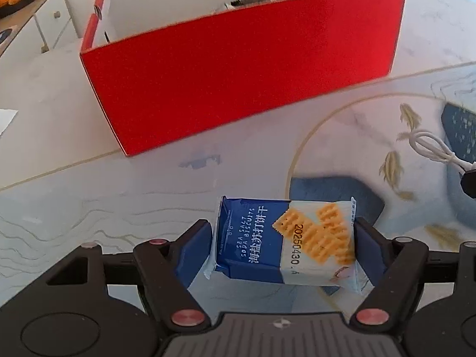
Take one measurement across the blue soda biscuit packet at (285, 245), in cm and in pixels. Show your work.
Real span ≈ 3.9 cm
Edges: (282, 282), (290, 200)
Apparent span = √((290 − 282)² + (282 − 200)²) = 82 px
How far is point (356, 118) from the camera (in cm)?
28.0
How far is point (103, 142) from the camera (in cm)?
26.8
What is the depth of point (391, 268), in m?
0.080
